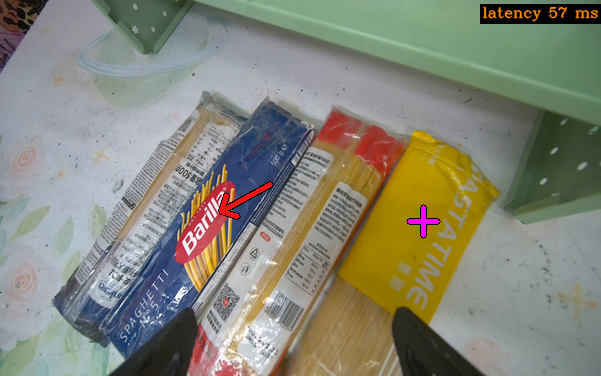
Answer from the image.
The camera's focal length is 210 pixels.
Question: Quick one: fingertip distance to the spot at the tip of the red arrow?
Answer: about 12.9 cm

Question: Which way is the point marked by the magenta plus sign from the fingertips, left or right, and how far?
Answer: 10.9 cm right

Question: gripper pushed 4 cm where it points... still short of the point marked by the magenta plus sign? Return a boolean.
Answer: true

